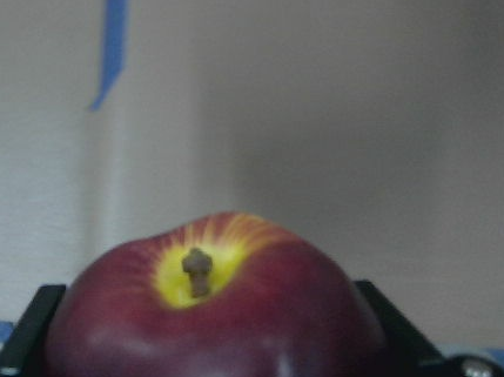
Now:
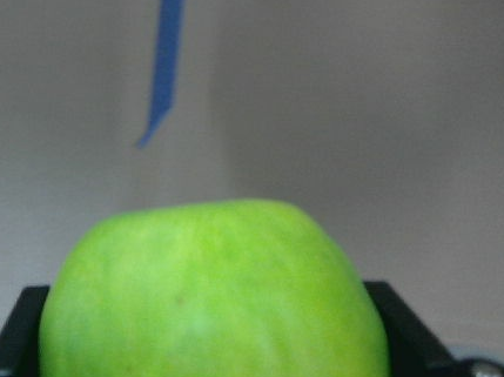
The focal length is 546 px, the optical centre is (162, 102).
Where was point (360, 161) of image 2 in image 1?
[307, 112]
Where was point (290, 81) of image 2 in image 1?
[237, 37]
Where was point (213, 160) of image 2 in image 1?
[166, 118]
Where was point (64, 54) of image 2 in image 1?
[14, 21]
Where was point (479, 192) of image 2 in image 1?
[423, 135]
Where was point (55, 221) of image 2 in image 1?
[13, 189]
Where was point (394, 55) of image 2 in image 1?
[334, 7]
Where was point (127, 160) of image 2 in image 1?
[82, 123]
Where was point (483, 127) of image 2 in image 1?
[422, 72]
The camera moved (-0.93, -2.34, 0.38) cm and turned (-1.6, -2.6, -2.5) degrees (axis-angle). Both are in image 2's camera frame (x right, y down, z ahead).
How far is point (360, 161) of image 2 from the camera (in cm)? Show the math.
Same point in image 1: (307, 112)
Lens distortion: small
Corrected for the turn = (307, 112) rotated by (1.6, 2.6, 2.5) degrees = (334, 104)
Shift in y = 104 - 161 = -57 px
Pixels from centre = 104 - 102 = 2 px
Depth = (focal length * move down - pixels from centre * move ahead) / shift = (546 * (-2.34) - 2 * 0.38) / (-57) = (-1277.64 - 0.76) / (-57) = -1278.4 / (-57) = 22.4 cm
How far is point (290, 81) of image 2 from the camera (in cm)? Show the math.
Same point in image 1: (237, 37)
Lens distortion: small
Corrected for the turn = (237, 37) rotated by (1.6, 2.6, 2.5) degrees = (266, 25)
Shift in y = 25 - 81 = -56 px
Pixels from centre = 25 - 102 = -77 px
Depth = (focal length * move down - pixels from centre * move ahead) / shift = (546 * (-2.34) - (-77) * 0.38) / (-56) = (-1277.64 - (-29.26)) / (-56) = -1248.38 / (-56) = 22.3 cm
